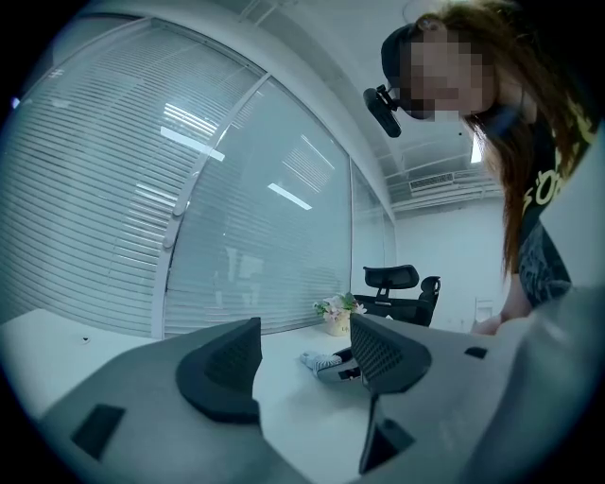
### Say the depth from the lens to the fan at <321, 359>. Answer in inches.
Around 11.2 inches.

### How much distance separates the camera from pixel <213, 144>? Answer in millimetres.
Around 427 millimetres.

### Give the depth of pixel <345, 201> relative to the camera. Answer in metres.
Around 1.145 metres.

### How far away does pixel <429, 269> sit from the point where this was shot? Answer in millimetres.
Around 2263 millimetres.

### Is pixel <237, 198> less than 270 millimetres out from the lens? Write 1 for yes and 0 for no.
0

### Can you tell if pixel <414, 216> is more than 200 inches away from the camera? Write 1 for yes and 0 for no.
0

